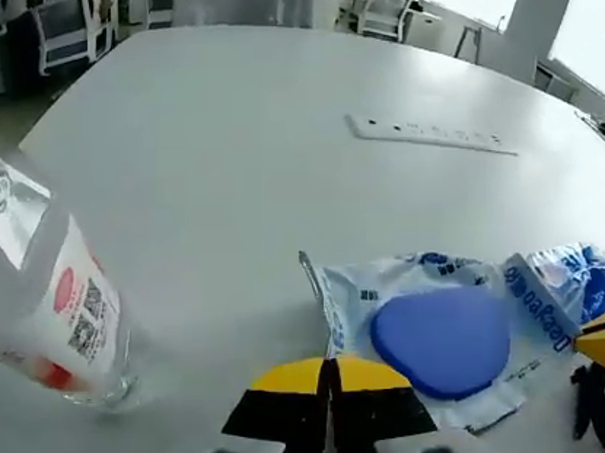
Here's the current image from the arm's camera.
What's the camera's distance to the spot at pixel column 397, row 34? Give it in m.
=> Approx. 2.610 m
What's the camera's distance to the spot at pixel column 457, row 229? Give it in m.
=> Approx. 0.254 m
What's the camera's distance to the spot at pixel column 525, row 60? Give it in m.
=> Approx. 1.082 m
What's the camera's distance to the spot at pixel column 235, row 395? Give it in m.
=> Approx. 0.145 m
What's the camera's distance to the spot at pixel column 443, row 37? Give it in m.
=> Approx. 2.972 m
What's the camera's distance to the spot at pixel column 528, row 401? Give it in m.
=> Approx. 0.145 m
